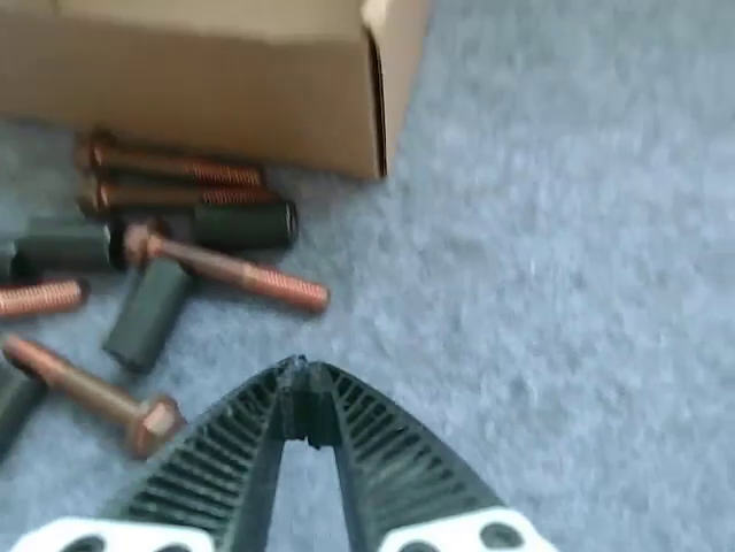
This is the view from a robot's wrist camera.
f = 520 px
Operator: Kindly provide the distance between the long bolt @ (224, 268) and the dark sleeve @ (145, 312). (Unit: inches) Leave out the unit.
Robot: 1.2
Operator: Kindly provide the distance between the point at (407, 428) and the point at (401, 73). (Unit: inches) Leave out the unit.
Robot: 5.4
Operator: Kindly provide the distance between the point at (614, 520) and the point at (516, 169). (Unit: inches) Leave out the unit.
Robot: 4.8
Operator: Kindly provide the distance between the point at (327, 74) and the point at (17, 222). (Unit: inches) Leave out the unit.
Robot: 5.9
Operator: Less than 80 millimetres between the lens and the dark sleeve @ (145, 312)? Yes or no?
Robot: No
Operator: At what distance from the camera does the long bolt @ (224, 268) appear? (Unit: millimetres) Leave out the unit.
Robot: 185
